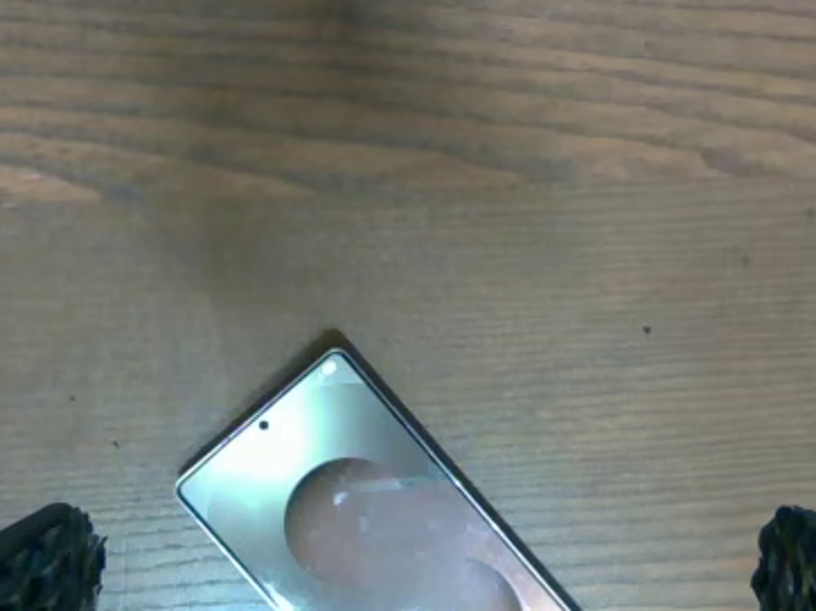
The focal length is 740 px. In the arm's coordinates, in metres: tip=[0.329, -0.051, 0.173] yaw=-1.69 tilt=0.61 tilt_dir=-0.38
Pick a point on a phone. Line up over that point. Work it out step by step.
Phone: at (346, 517)
Where the gripper would land: (345, 448)
Error right in the image ≈ 0.001 m
Error up in the image ≈ -0.024 m
Image right, in the arm's axes = (cos(yaw), sin(yaw)) = (cos(-1.69), sin(-1.69)) = (-0.119, -0.993)
Image up, in the arm's axes = (-sin(yaw), cos(yaw)) = (0.993, -0.119)
Move = error right × image right + error up × image up = 0.001 × (-0.119, -0.993) + (-0.024) × (0.993, -0.119) = (-0.024, 0.002) m
Goal = tip + move = (0.329, -0.051) + (-0.024, 0.002) = (0.305, -0.049) m
Length of the move = √((-0.024)² + 0.002²) = 0.024 m
Lined up before moving (within 0.02 m)? 0.024 ≥ 0.02, so no
